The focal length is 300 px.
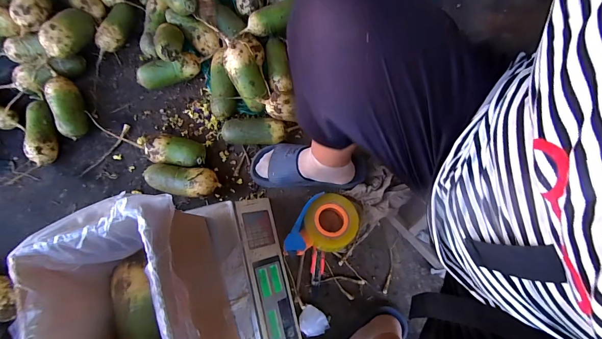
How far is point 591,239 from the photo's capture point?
18.4cm

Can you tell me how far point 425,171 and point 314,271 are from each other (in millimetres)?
402

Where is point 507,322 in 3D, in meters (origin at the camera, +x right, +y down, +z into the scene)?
(0.219, 0.163, 0.317)

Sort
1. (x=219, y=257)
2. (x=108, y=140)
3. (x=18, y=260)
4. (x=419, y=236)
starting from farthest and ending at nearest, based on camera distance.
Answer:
(x=108, y=140), (x=419, y=236), (x=219, y=257), (x=18, y=260)

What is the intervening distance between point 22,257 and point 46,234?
3.4cm

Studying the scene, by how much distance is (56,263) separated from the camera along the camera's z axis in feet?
1.21

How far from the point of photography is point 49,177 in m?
0.71

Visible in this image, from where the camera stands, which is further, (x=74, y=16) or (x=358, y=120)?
(x=74, y=16)

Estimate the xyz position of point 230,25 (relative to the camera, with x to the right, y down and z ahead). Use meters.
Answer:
(-0.181, -0.367, 0.764)

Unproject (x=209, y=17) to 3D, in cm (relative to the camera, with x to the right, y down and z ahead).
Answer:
(-22.6, -37.6, 74.0)

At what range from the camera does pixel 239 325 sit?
56.3 cm

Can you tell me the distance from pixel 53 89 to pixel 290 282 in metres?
0.70

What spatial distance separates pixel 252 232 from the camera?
646 millimetres

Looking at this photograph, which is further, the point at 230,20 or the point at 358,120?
the point at 230,20

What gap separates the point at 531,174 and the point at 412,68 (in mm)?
164

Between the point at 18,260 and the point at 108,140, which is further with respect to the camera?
the point at 108,140

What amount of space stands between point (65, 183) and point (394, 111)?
764mm

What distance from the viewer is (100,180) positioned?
719mm

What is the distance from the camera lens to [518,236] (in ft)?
0.87

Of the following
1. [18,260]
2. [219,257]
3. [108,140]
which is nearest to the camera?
[18,260]

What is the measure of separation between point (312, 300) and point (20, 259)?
1.679 feet

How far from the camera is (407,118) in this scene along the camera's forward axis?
0.36m

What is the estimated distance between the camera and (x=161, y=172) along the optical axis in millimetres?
668
